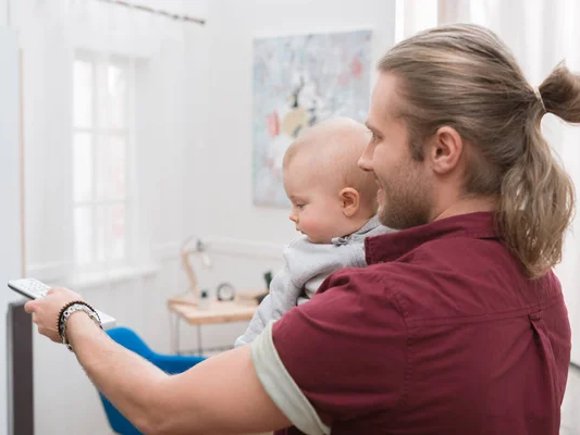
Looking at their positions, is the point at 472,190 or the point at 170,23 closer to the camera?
the point at 472,190

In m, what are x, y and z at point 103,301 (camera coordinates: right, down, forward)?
(-1.00, 0.45, 3.68)

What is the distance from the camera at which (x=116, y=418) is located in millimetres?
2692

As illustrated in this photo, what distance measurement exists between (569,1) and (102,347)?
1600mm

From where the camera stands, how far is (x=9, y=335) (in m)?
2.22

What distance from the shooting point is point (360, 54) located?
377 centimetres

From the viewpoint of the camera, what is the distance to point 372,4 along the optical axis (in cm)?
375

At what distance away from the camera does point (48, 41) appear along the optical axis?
3248 mm

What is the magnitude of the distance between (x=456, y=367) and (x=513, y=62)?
0.46 metres

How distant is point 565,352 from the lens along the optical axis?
3.60ft

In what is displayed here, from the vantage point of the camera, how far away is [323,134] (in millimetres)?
1401

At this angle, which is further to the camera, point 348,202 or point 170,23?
point 170,23

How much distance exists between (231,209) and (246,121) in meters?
0.58

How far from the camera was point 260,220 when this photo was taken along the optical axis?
4292mm

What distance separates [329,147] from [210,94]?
3239mm

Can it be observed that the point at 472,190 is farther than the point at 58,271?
No

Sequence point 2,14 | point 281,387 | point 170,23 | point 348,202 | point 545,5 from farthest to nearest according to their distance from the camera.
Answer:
point 170,23 > point 2,14 > point 545,5 > point 348,202 > point 281,387

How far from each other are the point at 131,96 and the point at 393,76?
3.07 meters

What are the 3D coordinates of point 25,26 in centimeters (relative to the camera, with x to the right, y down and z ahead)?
(-123, -89, 317)

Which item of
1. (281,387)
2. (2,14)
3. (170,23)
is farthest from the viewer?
(170,23)

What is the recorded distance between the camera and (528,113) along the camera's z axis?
103cm

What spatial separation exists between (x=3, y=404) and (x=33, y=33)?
1.80 m

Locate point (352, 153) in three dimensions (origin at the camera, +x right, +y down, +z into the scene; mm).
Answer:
(125, -128, 1376)
